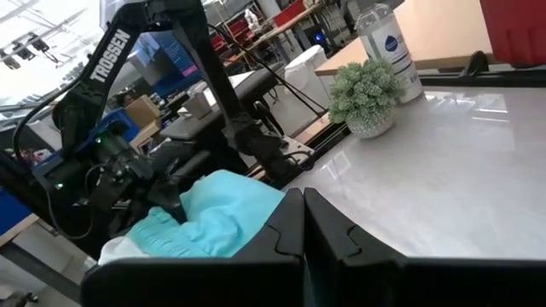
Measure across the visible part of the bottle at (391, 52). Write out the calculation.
Real span ≈ 5.7 cm
Edges: (376, 59), (406, 47)
Span in pixels = √((406 − 376)² + (59 − 47)²) = 32 px
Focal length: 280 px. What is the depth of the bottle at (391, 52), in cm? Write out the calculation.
Distance = focal length × real span / span in pixels = 280 × 5.7 / 32 = 49.9 cm
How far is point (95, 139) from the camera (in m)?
0.452
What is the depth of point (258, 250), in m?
0.060
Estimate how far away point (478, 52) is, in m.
0.486
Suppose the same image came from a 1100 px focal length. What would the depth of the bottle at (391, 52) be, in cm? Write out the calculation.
Distance = focal length × real span / span in pixels = 1100 × 5.7 / 32 = 195.9 cm
